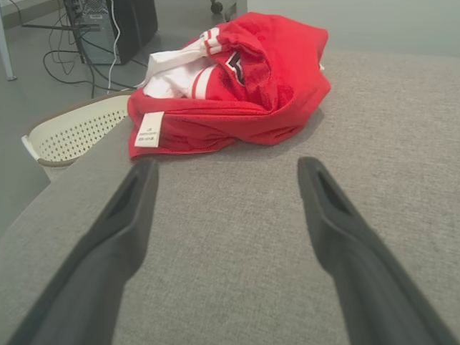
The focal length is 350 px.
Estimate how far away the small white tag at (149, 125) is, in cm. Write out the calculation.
Physical size ≈ 2.8 cm
Edge pixels: (146, 146), (152, 113)
Apparent size = √((152 − 146)² + (146 − 113)²) = 34 px
Distance = focal length × physical size / apparent size = 350 × 2.8 / 34 = 28.8 cm
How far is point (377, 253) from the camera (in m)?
0.070
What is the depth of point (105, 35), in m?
1.210
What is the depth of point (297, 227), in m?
0.234
